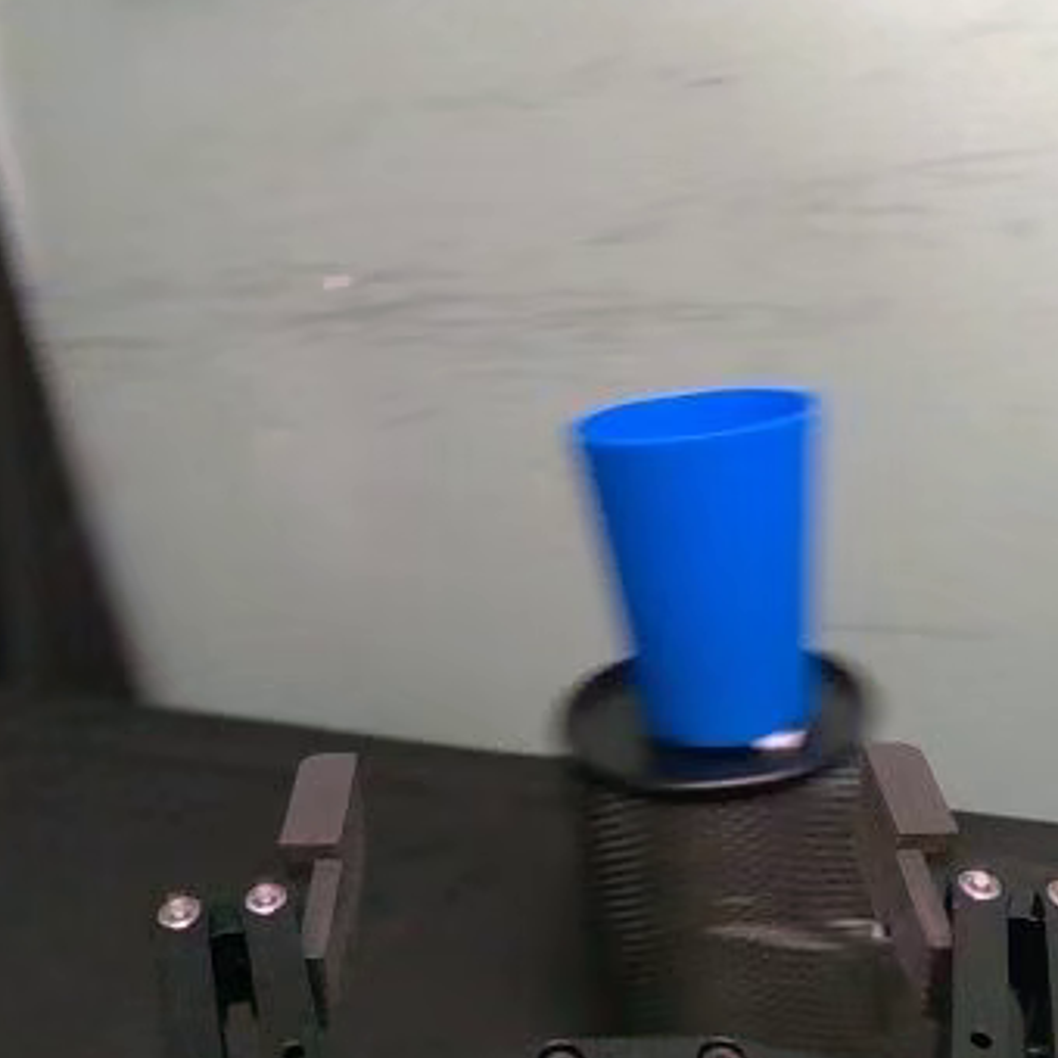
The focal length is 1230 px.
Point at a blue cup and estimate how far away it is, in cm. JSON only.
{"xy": [704, 471], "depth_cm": 28.4}
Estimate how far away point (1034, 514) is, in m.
0.66
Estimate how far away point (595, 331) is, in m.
0.76
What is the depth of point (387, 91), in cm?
80.0
